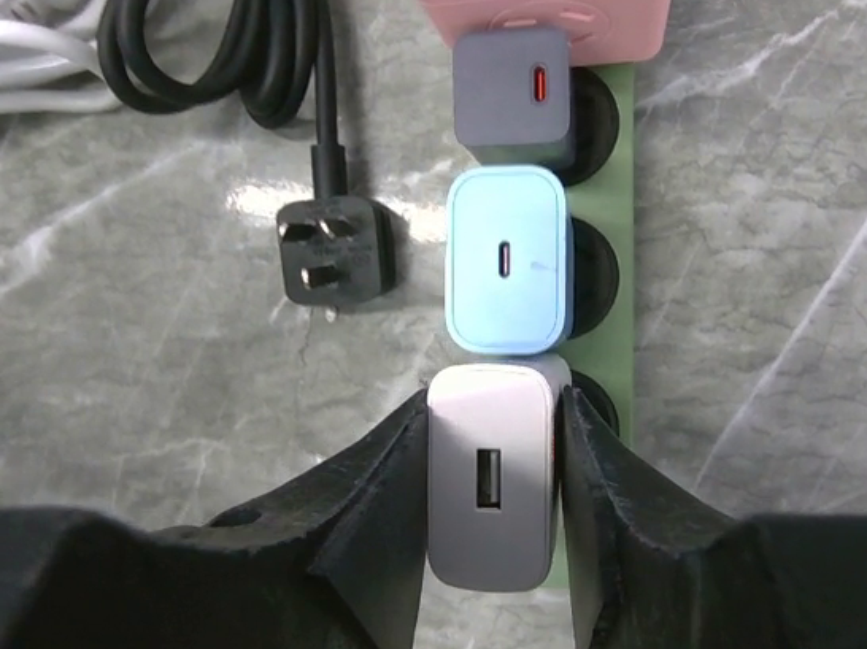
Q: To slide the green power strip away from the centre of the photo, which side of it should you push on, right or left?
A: Left.
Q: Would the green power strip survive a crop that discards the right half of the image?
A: No.
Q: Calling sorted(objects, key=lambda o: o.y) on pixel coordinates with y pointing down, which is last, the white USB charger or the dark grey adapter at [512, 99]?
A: The white USB charger.
